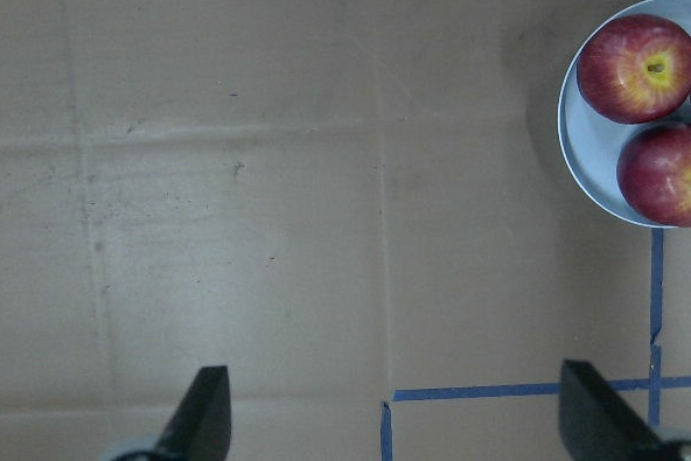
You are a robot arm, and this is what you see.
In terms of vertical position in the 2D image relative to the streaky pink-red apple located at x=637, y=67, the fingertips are further down.
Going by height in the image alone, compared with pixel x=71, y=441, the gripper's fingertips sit higher.
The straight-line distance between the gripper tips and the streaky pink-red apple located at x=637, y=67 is 31.2 cm.
